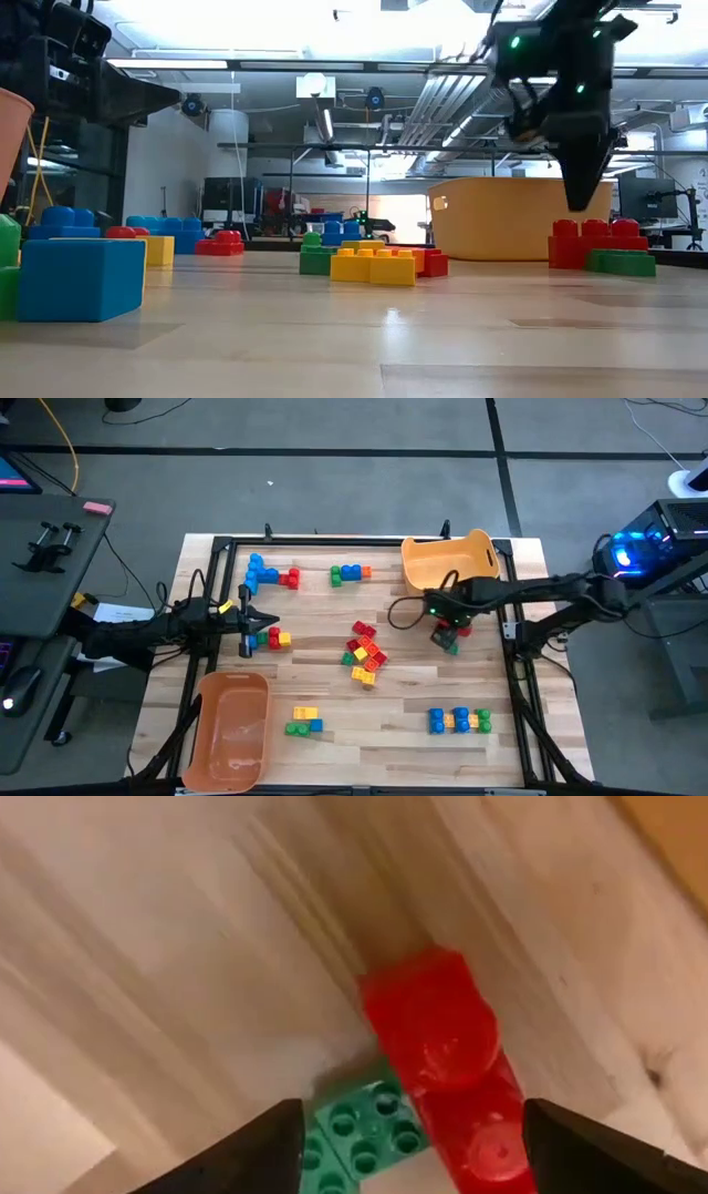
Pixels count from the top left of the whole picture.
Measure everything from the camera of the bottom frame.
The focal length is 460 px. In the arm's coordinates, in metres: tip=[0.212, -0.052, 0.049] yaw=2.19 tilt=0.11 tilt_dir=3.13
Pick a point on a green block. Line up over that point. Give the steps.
Green block: pixel (360, 1143)
Going straight down, the gripper lands at: (409, 1084)
Gap right in the image ≈ -0.013 m
Gap up in the image ≈ -0.030 m
Image right, in the arm's axes = (cos(yaw), sin(yaw)) = (cos(2.19), sin(2.19)) = (-0.580, 0.814)
Image up, in the arm's axes = (-sin(yaw), cos(yaw)) = (-0.814, -0.580)
Move = gap right × image right + gap up × image up = -0.013 × (-0.580, 0.814) + (-0.030) × (-0.814, -0.580) = (0.032, 0.007) m
Target = tip + move = (0.212, -0.052) + (0.032, 0.007) = (0.244, -0.045) m
Distance to move = √(0.032² + 0.007²) = 0.033 m
Already lined up (within 0.02 m)? 0.033 ≥ 0.02, so no
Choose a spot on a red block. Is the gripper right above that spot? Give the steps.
Red block: pixel (460, 1101)
Going straight down, the gripper lands at: (409, 1084)
Gap right in the image ≈ 0.015 m
Gap up in the image ≈ -0.005 m
Image right, in the arm's axes = (cos(yaw), sin(yaw)) = (cos(2.19), sin(2.19)) = (-0.580, 0.814)
Image up, in the arm's axes = (-sin(yaw), cos(yaw)) = (-0.814, -0.580)
Move = gap right × image right + gap up × image up = 0.015 × (-0.580, 0.814) + (-0.005) × (-0.814, -0.580) = (-0.005, 0.015) m
Target = tip + move = (0.212, -0.052) + (-0.005, 0.015) = (0.207, -0.037) m
Distance to move = √((-0.005)² + 0.015²) = 0.016 m
Lined up (within 0.02 m)? 0.016 < 0.02, so yes
